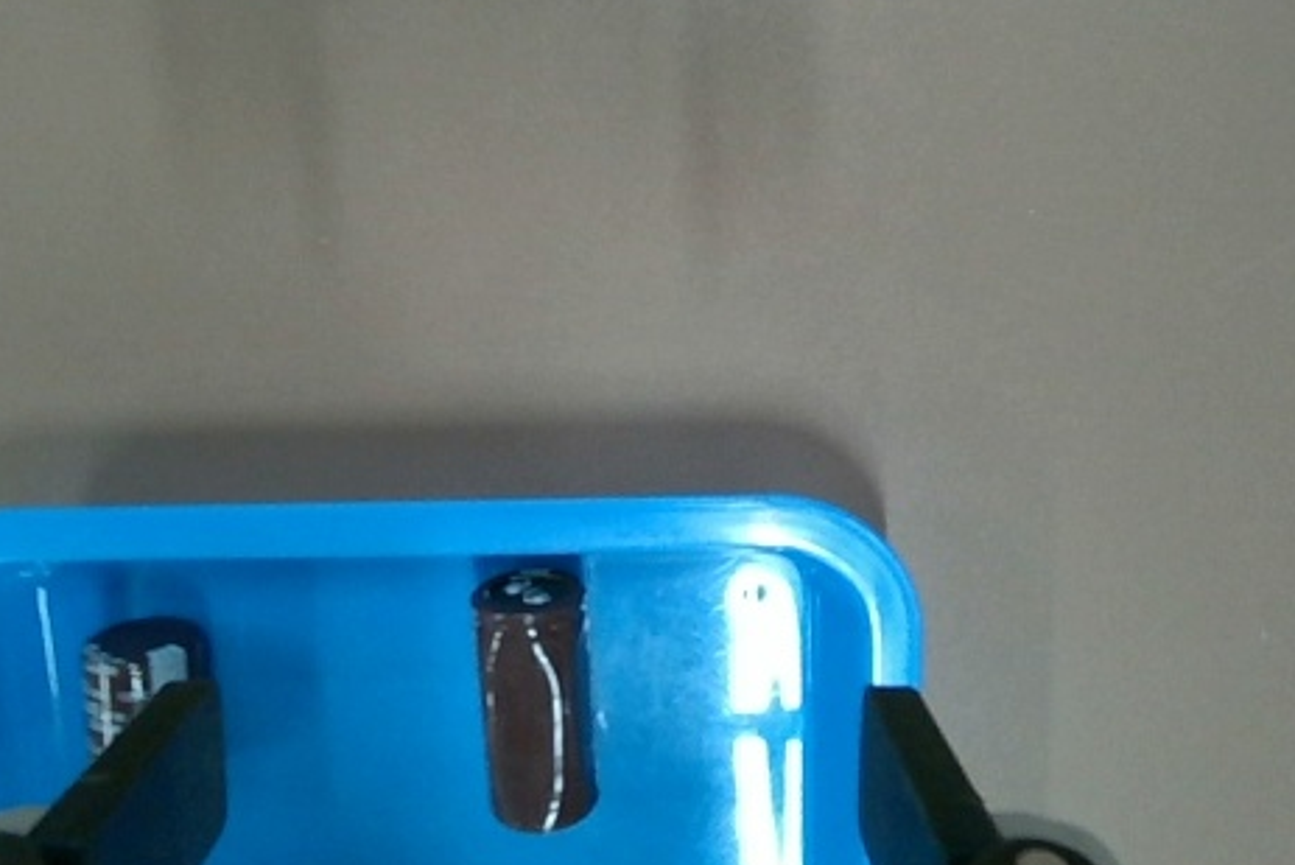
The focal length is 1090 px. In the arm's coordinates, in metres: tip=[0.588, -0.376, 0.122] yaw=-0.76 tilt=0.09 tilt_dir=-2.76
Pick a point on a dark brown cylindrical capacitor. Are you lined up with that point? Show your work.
Dark brown cylindrical capacitor: pixel (530, 608)
Spot straight below the gripper: (582, 522)
Error right in the image ≈ -0.013 m
Error up in the image ≈ -0.024 m
Image right, in the arm's axes = (cos(yaw), sin(yaw)) = (cos(-0.76), sin(-0.76)) = (0.725, -0.689)
Image up, in the arm's axes = (-sin(yaw), cos(yaw)) = (0.689, 0.725)
Move = error right × image right + error up × image up = -0.013 × (0.725, -0.689) + (-0.024) × (0.689, 0.725) = (-0.026, -0.008) m
Goal = tip + move = (0.588, -0.376) + (-0.026, -0.008) = (0.562, -0.384) m
Length of the move = √((-0.026)² + (-0.008)²) = 0.027 m
Lined up (within 0.02 m)? 0.027 ≥ 0.02, so no
